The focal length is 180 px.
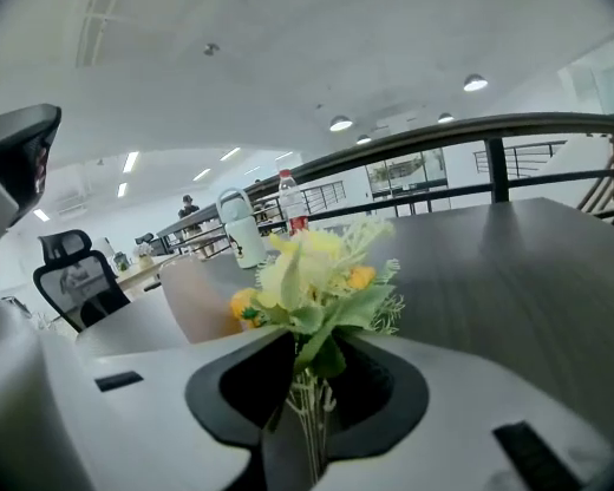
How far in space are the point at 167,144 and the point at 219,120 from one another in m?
1.021

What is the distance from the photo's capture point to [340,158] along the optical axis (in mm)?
642

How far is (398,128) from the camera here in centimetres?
461.3

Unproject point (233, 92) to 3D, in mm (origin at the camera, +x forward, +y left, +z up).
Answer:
(2460, 1352, 2755)

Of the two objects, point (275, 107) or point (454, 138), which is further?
point (275, 107)

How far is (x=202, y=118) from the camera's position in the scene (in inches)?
86.45

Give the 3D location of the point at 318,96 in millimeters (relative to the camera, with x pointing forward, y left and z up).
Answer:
(3485, -262, 3590)

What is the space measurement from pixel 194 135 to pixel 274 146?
190.0 cm

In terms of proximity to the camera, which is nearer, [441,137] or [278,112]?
[441,137]

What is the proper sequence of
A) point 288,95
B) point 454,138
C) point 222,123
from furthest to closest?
point 288,95, point 222,123, point 454,138

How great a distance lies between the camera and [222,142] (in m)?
2.626

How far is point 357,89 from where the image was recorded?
3360 mm

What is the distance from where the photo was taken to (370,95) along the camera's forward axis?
360.7 cm

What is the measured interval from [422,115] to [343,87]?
2.946 meters

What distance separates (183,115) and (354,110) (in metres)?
4.455

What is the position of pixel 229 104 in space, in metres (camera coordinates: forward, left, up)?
(2.499, 1.391, 2.499)

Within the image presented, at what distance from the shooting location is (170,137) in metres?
1.887

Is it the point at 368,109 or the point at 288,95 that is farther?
the point at 368,109

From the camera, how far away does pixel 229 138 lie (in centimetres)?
272.1

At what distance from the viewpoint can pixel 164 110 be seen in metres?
1.678

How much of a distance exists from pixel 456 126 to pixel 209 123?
10.643 feet

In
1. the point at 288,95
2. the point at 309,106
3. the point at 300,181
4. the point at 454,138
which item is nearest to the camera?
the point at 454,138

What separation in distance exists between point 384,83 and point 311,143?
2.616 meters
